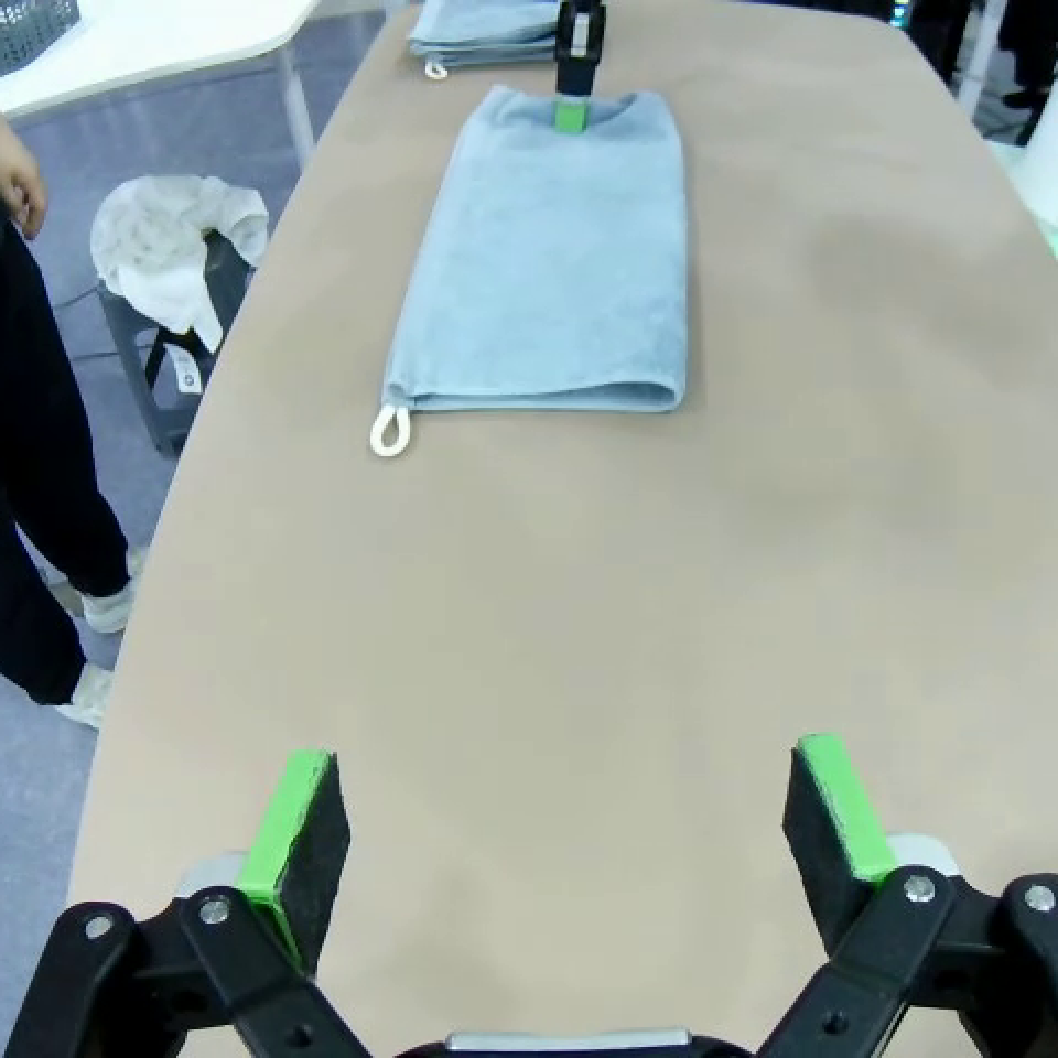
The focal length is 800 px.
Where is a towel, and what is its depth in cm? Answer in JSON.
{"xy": [547, 292], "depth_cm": 48.3}
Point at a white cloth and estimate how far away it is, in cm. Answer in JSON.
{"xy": [155, 221], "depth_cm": 120.0}
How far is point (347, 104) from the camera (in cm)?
64.5
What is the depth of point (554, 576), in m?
0.379
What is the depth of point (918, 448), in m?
0.418
